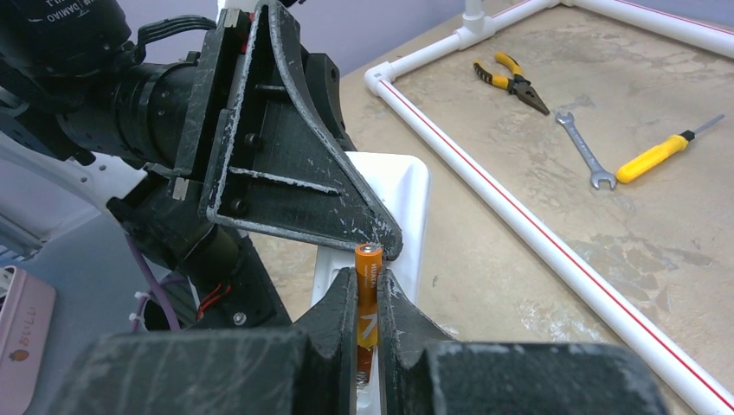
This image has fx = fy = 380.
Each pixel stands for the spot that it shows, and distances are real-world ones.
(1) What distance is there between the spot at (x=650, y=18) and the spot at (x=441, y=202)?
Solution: approximately 43.2cm
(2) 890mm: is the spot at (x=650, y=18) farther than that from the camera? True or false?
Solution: false
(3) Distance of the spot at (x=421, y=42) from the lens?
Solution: approximately 68.7cm
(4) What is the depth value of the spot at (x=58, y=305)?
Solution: approximately 47.9cm
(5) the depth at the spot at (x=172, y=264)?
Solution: approximately 35.8cm
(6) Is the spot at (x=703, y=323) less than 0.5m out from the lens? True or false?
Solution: true
